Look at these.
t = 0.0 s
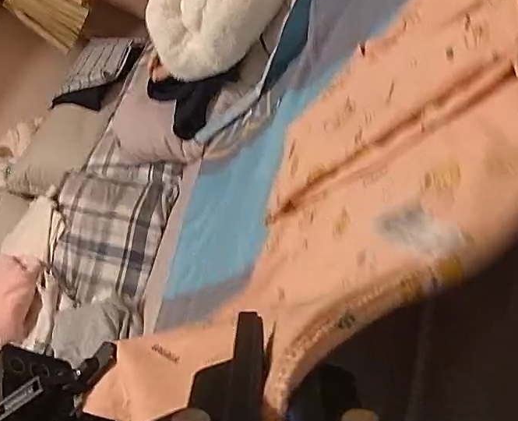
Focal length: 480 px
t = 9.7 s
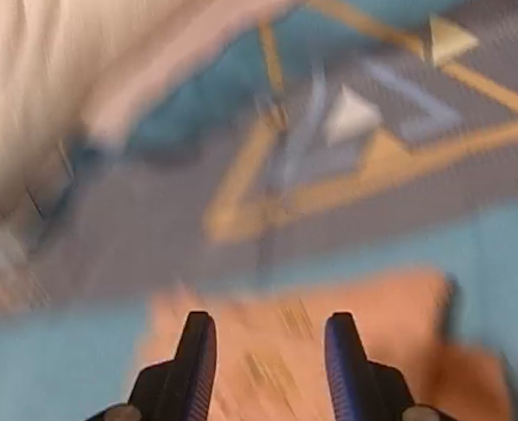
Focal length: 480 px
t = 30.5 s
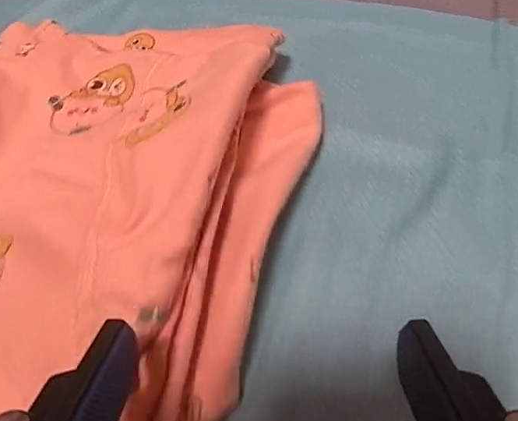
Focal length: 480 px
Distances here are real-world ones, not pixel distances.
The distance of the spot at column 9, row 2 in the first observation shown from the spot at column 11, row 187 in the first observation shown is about 801mm.
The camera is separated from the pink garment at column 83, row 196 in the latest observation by 170mm.
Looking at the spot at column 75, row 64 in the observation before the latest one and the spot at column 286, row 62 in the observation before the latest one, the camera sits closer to the spot at column 286, row 62 in the observation before the latest one.
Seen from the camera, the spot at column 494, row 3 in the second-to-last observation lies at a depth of 232mm.
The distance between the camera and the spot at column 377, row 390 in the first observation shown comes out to 245mm.
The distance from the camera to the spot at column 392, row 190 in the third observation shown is 185mm.
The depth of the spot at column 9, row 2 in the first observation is 1617mm.
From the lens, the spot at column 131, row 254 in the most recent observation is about 145mm away.
